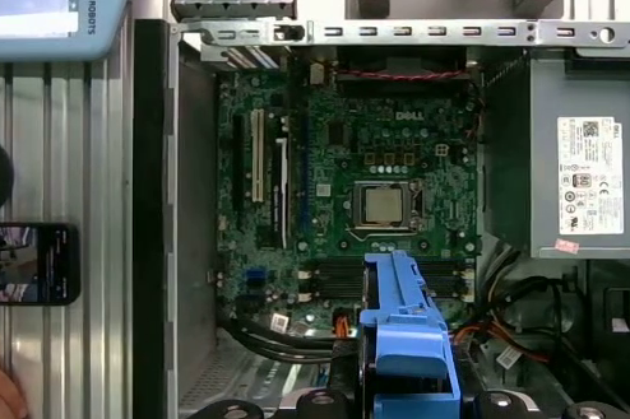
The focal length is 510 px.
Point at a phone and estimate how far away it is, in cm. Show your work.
Location: (18, 264)
Opposite edges: (21, 223), (21, 303)
Size in pixels = 303 - 223 = 80 px
Actual size: about 7.8 cm
Depth = focal length * actual size / size in pixels = 510 * 7.8 / 80 = 49.7 cm
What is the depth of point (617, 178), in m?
0.330
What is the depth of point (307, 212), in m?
0.470
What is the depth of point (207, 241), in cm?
45.1
